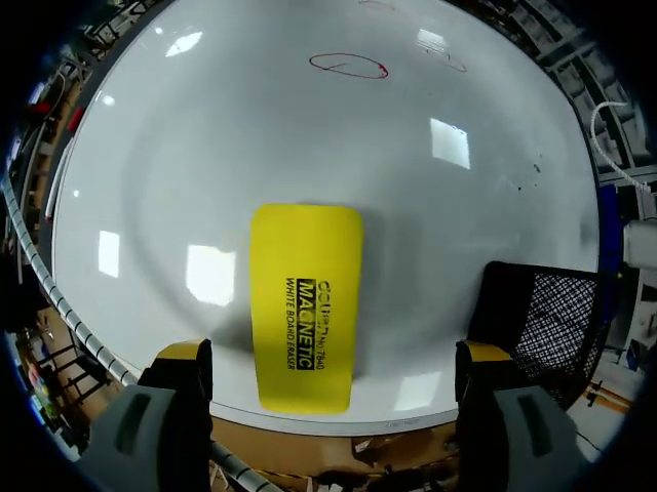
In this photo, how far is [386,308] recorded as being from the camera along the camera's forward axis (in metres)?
0.123

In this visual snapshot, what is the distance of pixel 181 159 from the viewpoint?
0.354 ft

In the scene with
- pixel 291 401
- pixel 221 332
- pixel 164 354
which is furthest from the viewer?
pixel 221 332

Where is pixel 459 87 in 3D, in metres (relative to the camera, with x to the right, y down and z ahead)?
(0.111, -0.145, 0.126)

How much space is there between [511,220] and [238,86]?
234 mm

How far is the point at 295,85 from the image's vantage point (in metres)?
0.114

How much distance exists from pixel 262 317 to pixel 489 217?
0.530 feet

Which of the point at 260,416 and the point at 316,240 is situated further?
the point at 260,416

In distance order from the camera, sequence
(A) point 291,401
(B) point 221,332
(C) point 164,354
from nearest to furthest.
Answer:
(C) point 164,354 < (A) point 291,401 < (B) point 221,332

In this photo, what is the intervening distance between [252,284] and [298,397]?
2.51 inches

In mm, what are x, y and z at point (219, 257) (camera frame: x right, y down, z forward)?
(-66, 4, 113)

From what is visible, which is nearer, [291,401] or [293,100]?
[291,401]

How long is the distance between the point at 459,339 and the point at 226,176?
0.190m

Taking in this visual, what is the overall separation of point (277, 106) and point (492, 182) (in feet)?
0.542

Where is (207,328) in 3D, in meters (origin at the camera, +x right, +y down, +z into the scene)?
(-0.079, 0.048, 0.112)

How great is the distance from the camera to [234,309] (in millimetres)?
114

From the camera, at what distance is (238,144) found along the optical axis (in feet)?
0.368

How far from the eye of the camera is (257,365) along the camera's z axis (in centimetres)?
9.1

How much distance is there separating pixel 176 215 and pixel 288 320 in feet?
0.320

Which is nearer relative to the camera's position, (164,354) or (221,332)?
(164,354)

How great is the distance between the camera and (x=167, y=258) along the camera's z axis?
10.9cm

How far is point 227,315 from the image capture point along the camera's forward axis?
0.114m

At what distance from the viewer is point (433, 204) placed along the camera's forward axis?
0.124 meters
